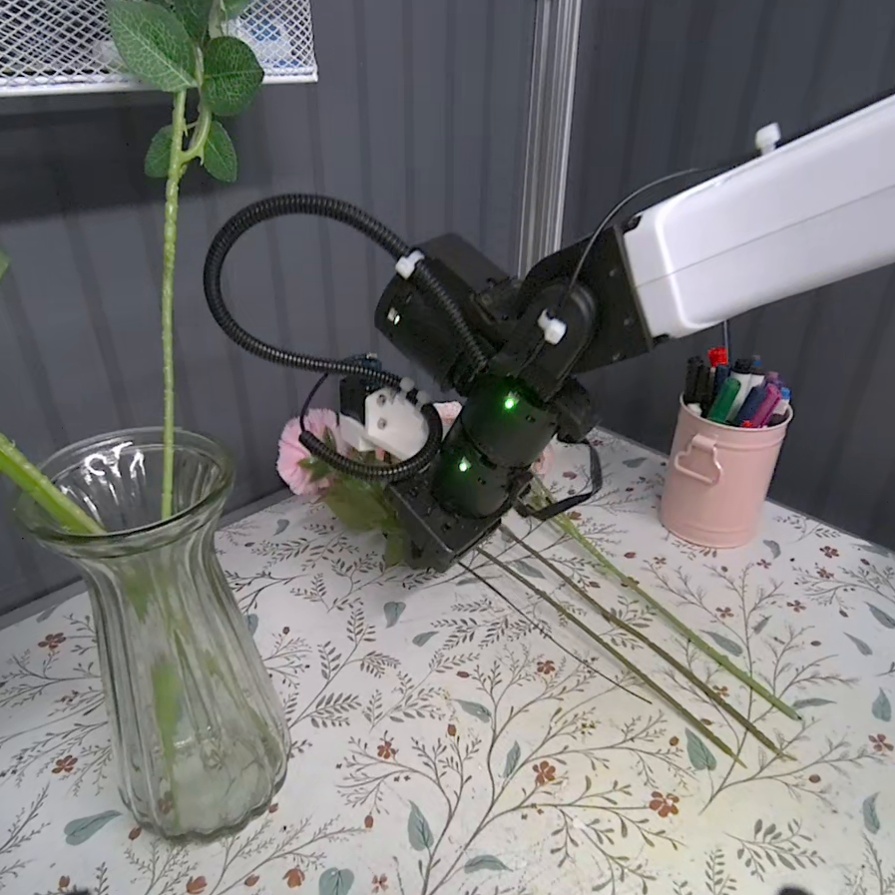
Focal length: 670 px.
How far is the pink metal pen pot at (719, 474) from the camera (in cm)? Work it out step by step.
Real span ≈ 11.0 cm
Opposite edges: (708, 547), (733, 426)
Span in pixels = √((733 − 708)² + (547 − 426)²) = 124 px
Distance = focal length × real span ÷ span in pixels = 670 × 11.0 ÷ 124 = 59.4 cm
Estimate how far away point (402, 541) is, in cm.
60.9
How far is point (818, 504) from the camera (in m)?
0.722
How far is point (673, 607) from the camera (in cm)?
56.3
